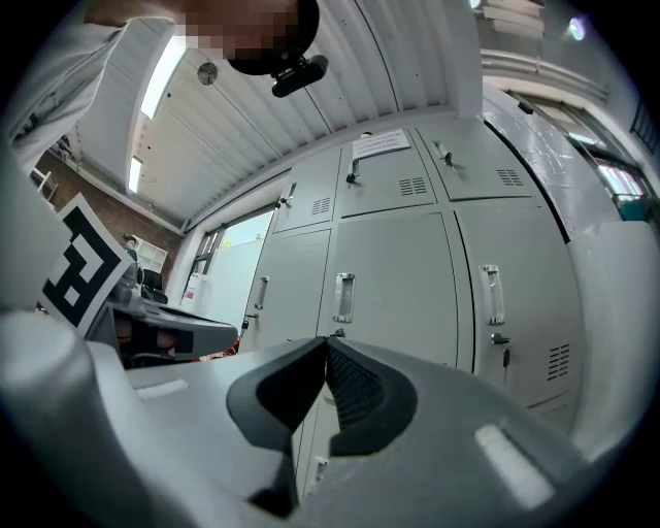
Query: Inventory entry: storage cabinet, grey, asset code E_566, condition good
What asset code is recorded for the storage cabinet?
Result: The recorded asset code is E_566.
Query: How far is it from the door handle located at 343,298 over to the point at 252,160 (cm)? Leave out the unit.
Result: 227.1
Query: So how far is the point at 249,174 from the point at 432,289 (cm)? Leave out the unit.
Result: 256.7
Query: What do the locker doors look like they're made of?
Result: Painted metal
Query: Can you tell me whether the point at 443,281 or the door handle located at 343,298 is closer to the camera?
Result: point at 443,281
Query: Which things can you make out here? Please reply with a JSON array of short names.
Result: ["gripper", "grey lockers", "locker handles", "keys", "paper label", "black-and-white marker", "person", "desk", "chair", "brick wall", "ceiling lights", "windows"]
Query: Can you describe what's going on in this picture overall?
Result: A wide fisheye view looks past a closed gripper with dark, textured fingertips towards a bank of grey lockers. A person with a blurred face leans in at the top, under a pale ribbed ceiling. To the left are a black-and-white square marker, a desk area and a brick wall.
